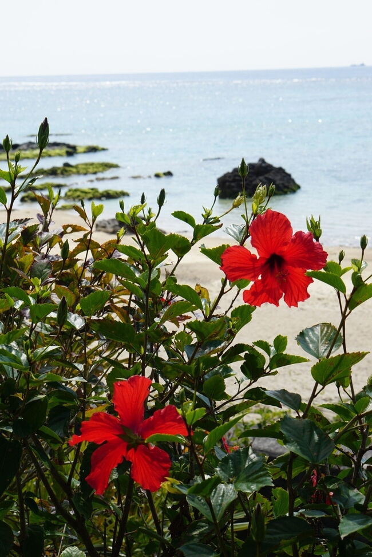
Query: How far from the camera would you say point (188,296) is?
Result: roughly 984 mm
Query: Find the depth of the green leaf seen at (245,470).
Result: roughly 894 mm
Query: need distance the red hibiscus flower seen at (130,437) to the green leaf seen at (245,470)
Result: roughly 119 mm
Query: Range to the red hibiscus flower seen at (130,437)?
Result: roughly 918 mm
